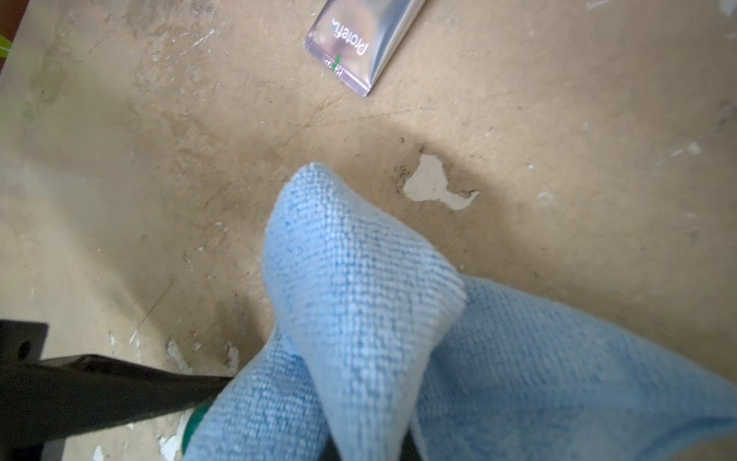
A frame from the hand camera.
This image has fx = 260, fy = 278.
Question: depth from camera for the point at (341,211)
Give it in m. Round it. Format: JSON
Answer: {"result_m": 0.07}

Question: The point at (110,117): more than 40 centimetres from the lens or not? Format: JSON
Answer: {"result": false}

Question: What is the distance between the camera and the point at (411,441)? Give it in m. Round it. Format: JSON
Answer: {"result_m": 0.07}

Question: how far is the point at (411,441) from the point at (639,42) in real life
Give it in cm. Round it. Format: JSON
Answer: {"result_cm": 15}

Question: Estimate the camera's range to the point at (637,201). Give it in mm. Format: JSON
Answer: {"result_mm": 90}

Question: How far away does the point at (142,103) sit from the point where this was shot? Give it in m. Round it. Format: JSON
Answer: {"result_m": 0.21}

